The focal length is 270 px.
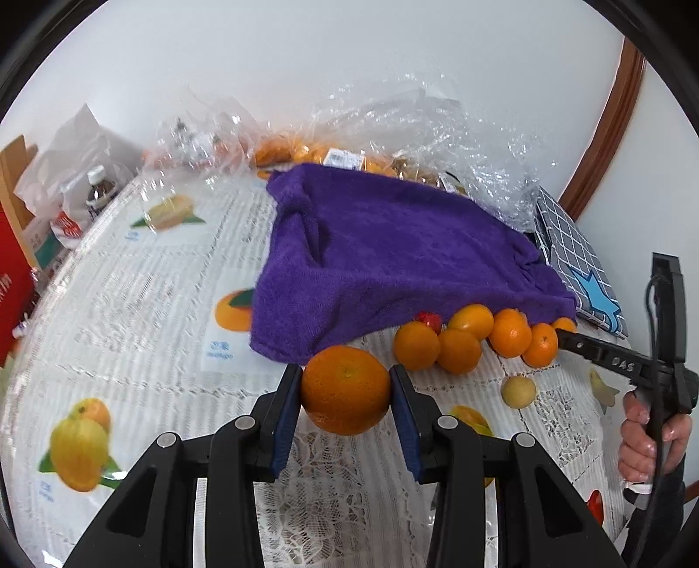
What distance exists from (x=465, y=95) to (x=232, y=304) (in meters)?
0.538

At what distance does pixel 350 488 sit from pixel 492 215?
39.6cm

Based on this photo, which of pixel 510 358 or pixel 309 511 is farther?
pixel 510 358

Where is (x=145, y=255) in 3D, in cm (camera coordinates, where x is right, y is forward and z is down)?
(-17.8, 18.9, -4.2)

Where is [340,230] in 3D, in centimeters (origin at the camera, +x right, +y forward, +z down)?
(-0.5, 26.5, -7.3)

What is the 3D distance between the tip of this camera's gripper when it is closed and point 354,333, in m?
0.057

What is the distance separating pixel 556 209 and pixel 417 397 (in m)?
0.591

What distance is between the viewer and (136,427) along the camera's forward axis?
10.6cm

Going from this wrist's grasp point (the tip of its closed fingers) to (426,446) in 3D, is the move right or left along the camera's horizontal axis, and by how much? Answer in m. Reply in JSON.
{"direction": "right", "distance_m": 0.025}

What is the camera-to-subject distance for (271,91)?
0.341 meters

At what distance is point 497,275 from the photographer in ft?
0.946

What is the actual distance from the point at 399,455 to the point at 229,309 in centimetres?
14.5

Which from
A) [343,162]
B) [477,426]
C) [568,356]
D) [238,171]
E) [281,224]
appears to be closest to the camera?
[477,426]

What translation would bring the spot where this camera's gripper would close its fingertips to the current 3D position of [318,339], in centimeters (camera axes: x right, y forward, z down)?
(-1.6, 3.4, -1.2)

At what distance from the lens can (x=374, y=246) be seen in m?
0.262

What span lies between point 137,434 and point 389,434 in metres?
0.149

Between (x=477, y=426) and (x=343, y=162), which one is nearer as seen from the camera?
(x=477, y=426)

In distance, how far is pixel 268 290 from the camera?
17.8cm

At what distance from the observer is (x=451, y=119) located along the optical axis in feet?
1.213

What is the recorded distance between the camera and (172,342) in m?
0.148

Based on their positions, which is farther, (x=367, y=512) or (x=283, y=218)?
(x=283, y=218)

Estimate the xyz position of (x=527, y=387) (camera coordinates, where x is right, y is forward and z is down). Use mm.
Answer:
(139, 164, 65)

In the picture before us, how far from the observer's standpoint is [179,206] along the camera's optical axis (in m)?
0.234

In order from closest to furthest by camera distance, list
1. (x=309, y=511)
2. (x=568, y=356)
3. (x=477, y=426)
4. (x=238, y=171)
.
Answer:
1. (x=309, y=511)
2. (x=477, y=426)
3. (x=568, y=356)
4. (x=238, y=171)

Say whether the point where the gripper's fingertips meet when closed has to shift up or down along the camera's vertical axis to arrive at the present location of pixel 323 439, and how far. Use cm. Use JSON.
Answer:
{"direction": "down", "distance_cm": 4.1}

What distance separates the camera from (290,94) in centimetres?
35.0

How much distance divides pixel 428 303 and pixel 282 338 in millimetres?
108
